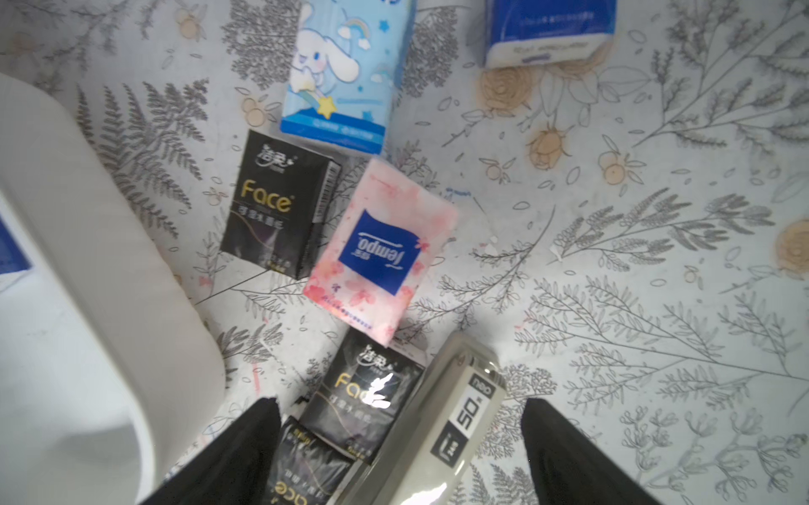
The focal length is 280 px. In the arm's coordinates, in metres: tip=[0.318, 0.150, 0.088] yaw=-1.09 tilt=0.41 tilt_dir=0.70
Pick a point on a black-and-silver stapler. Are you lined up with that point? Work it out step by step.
Black-and-silver stapler: at (446, 428)
Where the gripper would land: (413, 336)
Error right in the image ≈ 0.018 m
Error up in the image ≈ -0.030 m
Image right, in the arm's axes = (cos(yaw), sin(yaw)) = (cos(-1.09), sin(-1.09)) = (0.462, -0.887)
Image up, in the arm's axes = (-sin(yaw), cos(yaw)) = (0.887, 0.462)
Move = error right × image right + error up × image up = 0.018 × (0.462, -0.887) + (-0.030) × (0.887, 0.462) = (-0.018, -0.030) m
New position = tip + move = (0.318, 0.150) + (-0.018, -0.030) = (0.300, 0.120) m
Distance to move = √((-0.018)² + (-0.030)²) = 0.035 m
Lined up (within 0.02 m)? 0.035 ≥ 0.02, so no
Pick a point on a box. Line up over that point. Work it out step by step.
Box: at (88, 261)
Where the gripper would land: (413, 336)
Error right in the image ≈ -0.142 m
Error up in the image ≈ 0.043 m
Image right, in the arm's axes = (cos(yaw), sin(yaw)) = (cos(-1.09), sin(-1.09)) = (0.462, -0.887)
Image up, in the arm's axes = (-sin(yaw), cos(yaw)) = (0.887, 0.462)
Move = error right × image right + error up × image up = -0.142 × (0.462, -0.887) + 0.043 × (0.887, 0.462) = (-0.027, 0.146) m
New position = tip + move = (0.318, 0.150) + (-0.027, 0.146) = (0.291, 0.296) m
Distance to move = √((-0.027)² + 0.146²) = 0.148 m
Lined up before the move (within 0.02 m)? 0.148 ≥ 0.02, so no
